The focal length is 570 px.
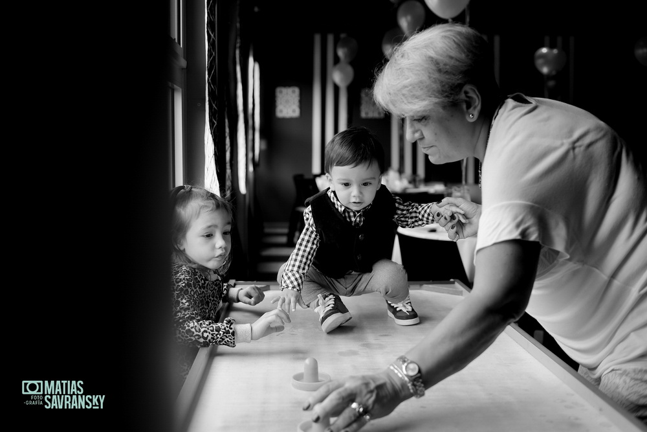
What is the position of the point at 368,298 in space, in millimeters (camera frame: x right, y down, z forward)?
(173, 317, 2182)

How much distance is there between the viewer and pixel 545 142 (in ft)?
3.62

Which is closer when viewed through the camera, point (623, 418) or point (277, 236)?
point (623, 418)

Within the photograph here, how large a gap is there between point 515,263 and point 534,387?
393mm

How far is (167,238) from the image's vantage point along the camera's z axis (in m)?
0.79

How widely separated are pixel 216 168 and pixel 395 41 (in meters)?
4.31

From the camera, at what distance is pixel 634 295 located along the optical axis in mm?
1192

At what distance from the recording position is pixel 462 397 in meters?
1.18

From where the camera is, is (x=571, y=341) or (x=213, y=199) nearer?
(x=571, y=341)

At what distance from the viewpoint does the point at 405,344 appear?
1.58 meters

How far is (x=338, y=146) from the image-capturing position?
1.92m

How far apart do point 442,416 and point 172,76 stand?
5.80 feet

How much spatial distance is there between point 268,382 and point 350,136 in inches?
36.5

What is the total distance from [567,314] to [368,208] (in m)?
0.88

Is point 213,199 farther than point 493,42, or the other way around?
point 493,42

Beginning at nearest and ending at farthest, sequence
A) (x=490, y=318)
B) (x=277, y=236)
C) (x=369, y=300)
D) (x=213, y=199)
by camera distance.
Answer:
(x=490, y=318), (x=213, y=199), (x=369, y=300), (x=277, y=236)

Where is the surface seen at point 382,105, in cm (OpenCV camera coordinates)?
(14, -26, 133)

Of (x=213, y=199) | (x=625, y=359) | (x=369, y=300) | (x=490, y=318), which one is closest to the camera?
(x=490, y=318)

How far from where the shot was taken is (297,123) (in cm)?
1114

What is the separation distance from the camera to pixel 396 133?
37.0 ft

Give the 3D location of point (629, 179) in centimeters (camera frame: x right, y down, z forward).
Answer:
(62, -7, 115)

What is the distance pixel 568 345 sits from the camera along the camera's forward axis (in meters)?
1.37

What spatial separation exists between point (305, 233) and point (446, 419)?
1.04 m
